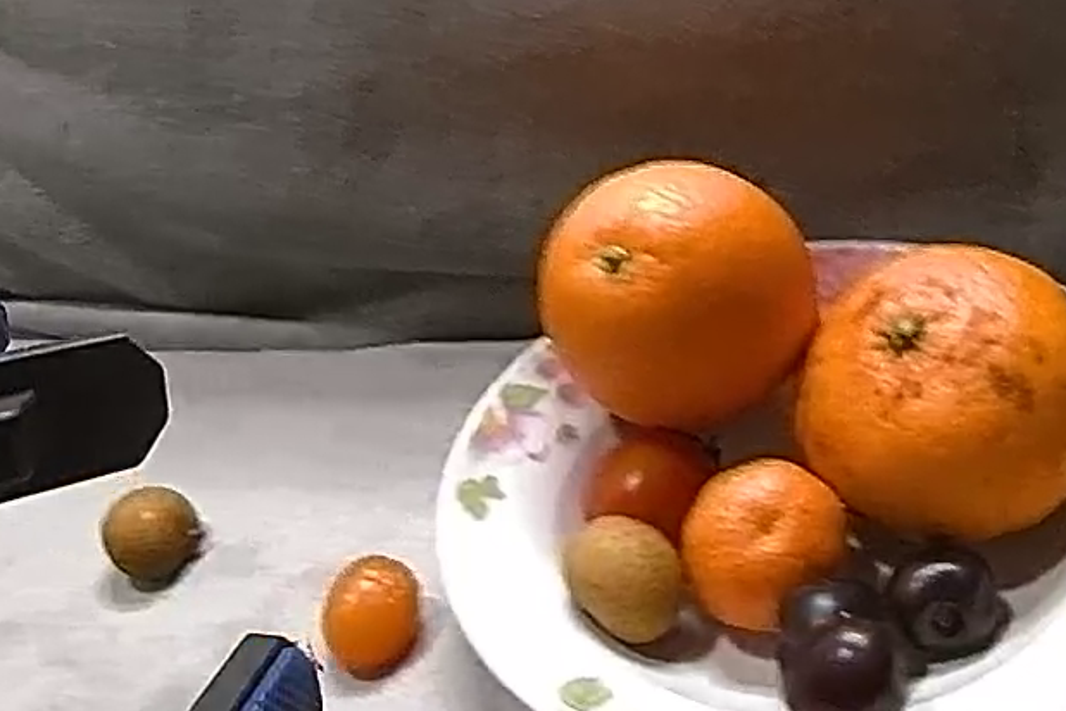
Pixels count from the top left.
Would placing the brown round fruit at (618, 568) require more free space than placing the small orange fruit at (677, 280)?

no

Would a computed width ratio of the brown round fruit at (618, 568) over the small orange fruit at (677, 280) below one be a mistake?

no

